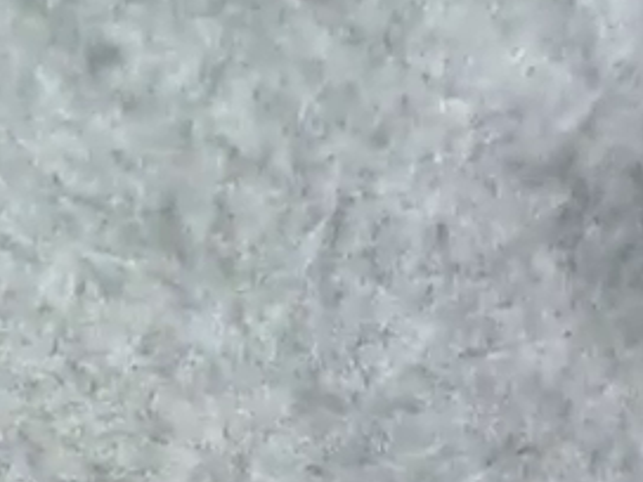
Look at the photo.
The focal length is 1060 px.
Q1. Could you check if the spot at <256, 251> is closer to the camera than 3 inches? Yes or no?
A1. no

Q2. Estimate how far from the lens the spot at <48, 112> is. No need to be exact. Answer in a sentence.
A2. Relative to the camera, the spot at <48, 112> sits at a depth of 7 inches.

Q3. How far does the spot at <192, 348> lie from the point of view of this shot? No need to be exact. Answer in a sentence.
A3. Relative to the camera, the spot at <192, 348> sits at a depth of 8 inches.

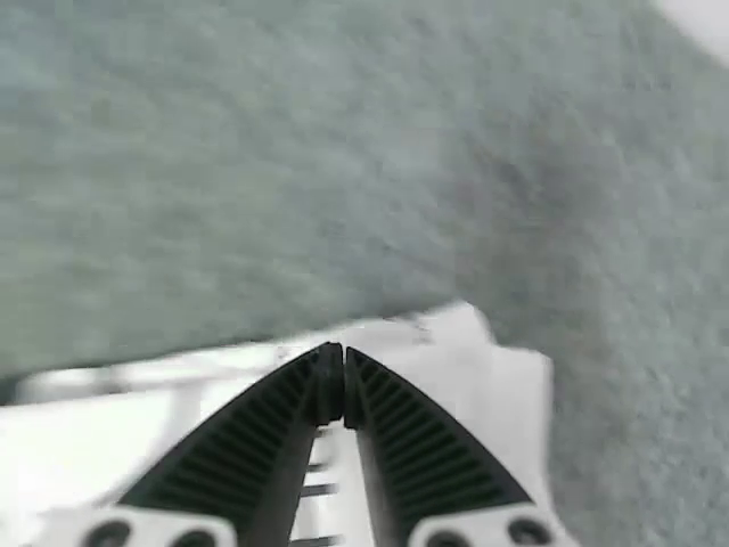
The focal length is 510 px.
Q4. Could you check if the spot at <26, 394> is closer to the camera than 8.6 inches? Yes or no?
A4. yes

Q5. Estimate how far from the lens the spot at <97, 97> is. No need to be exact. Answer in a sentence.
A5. Relative to the camera, the spot at <97, 97> sits at a depth of 6 inches.

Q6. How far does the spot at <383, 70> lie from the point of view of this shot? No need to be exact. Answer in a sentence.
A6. Relative to the camera, the spot at <383, 70> sits at a depth of 6 inches.

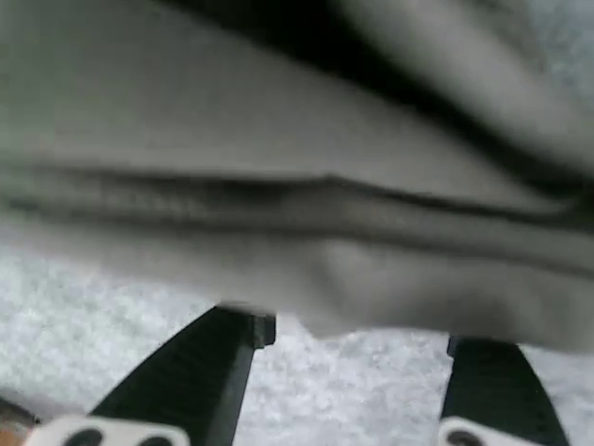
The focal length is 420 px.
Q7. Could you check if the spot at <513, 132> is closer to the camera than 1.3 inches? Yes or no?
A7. no

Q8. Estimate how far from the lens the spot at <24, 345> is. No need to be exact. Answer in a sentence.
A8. Relative to the camera, the spot at <24, 345> sits at a depth of 7 inches.

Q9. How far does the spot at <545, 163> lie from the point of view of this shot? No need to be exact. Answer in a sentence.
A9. Relative to the camera, the spot at <545, 163> sits at a depth of 3 inches.

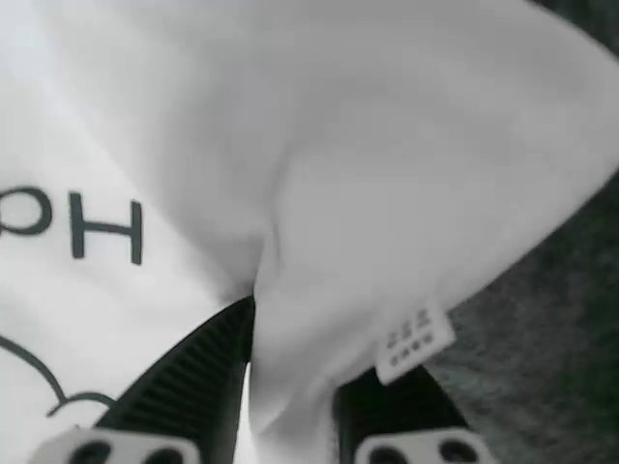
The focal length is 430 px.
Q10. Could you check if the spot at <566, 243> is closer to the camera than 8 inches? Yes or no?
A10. yes

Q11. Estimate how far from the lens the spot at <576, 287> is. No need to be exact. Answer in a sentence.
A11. Relative to the camera, the spot at <576, 287> sits at a depth of 4 inches.

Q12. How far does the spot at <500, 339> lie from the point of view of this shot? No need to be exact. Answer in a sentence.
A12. Relative to the camera, the spot at <500, 339> sits at a depth of 5 inches.

